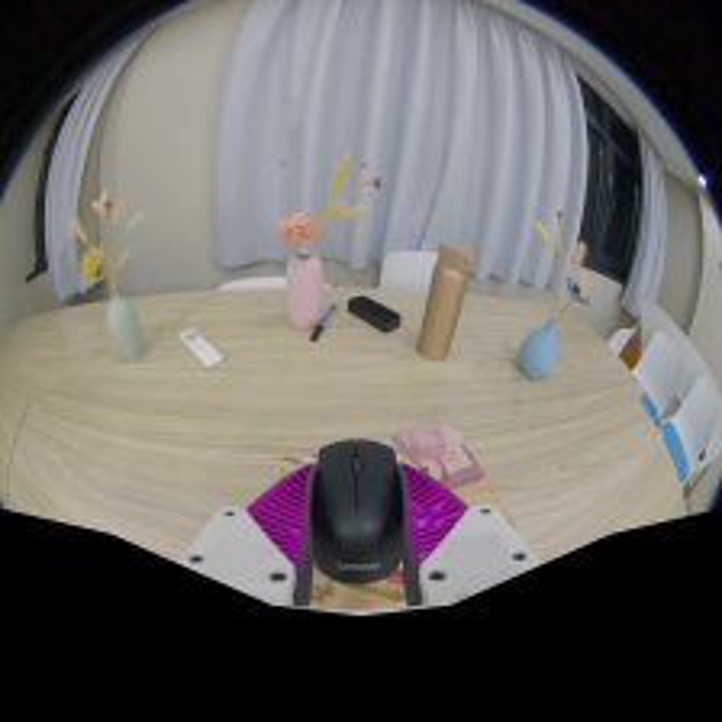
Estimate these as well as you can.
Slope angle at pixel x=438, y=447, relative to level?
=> 1°
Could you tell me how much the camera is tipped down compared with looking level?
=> 37°
